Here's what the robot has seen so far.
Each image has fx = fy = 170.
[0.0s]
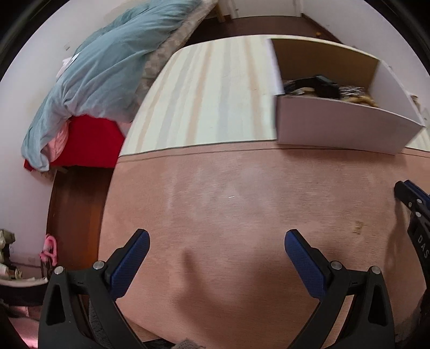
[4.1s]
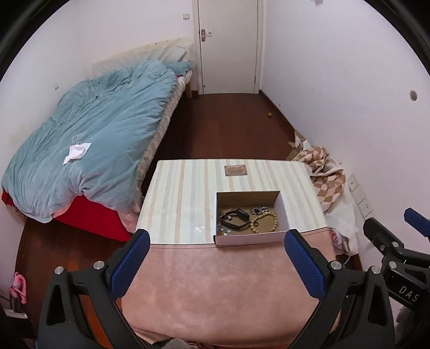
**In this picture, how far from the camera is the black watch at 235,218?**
17.5 inches

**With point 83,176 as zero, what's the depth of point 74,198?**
2.9 inches

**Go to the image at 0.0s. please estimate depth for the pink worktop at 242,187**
6.3 inches

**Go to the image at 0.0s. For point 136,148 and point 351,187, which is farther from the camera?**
point 136,148

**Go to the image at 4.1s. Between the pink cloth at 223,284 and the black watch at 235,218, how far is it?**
7.2 inches

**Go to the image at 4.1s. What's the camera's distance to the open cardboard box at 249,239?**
14.4 inches

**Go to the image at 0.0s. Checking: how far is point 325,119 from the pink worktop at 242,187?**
4.0 inches

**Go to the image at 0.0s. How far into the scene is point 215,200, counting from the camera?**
6.5 inches

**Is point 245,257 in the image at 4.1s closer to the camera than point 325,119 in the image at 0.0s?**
no

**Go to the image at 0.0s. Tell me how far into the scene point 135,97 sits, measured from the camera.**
12.0 inches

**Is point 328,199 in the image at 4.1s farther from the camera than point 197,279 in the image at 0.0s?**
yes

